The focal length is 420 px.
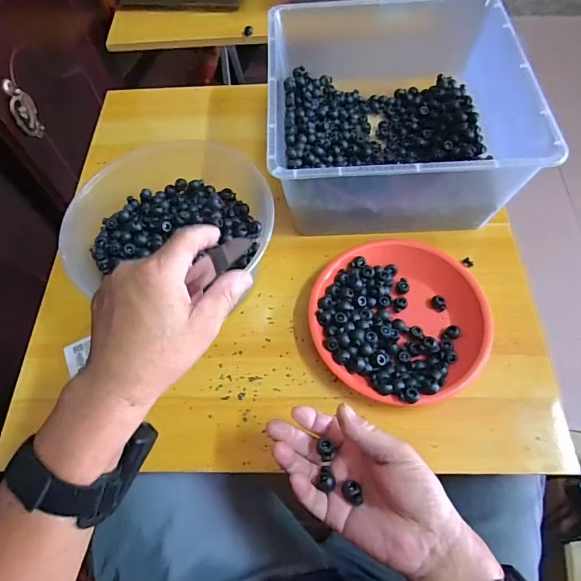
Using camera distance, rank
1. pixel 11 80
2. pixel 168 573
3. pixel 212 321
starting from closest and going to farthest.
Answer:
pixel 212 321, pixel 168 573, pixel 11 80

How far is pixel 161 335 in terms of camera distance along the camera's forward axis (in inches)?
10.91

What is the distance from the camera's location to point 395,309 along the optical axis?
49.0 cm

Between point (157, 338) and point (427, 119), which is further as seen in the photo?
point (427, 119)

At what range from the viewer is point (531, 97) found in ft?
1.495

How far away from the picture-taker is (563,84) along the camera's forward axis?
1301 millimetres

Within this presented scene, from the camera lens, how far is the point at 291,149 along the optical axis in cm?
53.4

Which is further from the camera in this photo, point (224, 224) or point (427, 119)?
point (427, 119)

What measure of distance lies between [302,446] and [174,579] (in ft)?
0.652

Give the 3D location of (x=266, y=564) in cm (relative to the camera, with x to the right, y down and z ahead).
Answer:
(-2.6, 30.0, 46.2)

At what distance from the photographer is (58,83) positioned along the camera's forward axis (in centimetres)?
67.5

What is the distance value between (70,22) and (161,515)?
75.8 cm

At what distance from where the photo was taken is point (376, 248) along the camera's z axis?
511mm

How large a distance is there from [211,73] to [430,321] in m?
1.098

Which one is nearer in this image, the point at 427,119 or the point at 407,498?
the point at 407,498

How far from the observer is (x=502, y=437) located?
43.3 cm

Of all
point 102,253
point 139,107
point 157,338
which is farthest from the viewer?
point 139,107

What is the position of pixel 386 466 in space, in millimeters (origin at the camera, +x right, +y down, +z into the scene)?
(75, 137, 329)

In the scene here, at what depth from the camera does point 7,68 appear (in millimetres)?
550

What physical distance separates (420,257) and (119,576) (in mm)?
477

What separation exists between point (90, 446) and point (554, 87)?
5.260ft

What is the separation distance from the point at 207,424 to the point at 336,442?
151 mm

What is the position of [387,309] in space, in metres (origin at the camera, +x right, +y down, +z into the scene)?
(0.113, 0.023, 0.490)
